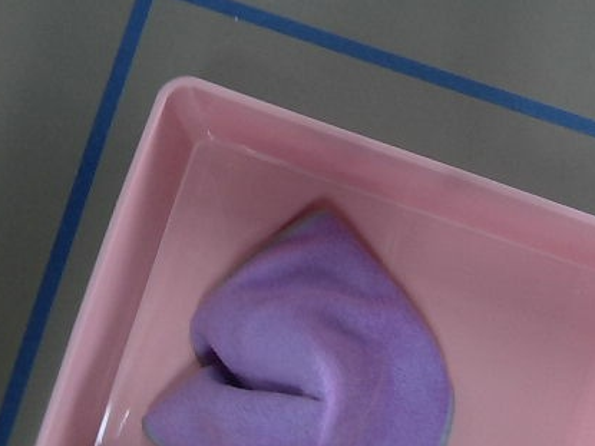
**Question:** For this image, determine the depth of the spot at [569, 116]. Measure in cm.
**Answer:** About 42.2 centimeters.

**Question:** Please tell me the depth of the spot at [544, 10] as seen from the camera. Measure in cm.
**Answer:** Depth: 42.5 centimeters.

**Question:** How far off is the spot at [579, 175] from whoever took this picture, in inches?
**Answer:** Looks like 16.6 inches.

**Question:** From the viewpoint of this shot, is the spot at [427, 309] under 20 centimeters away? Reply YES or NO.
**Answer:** NO

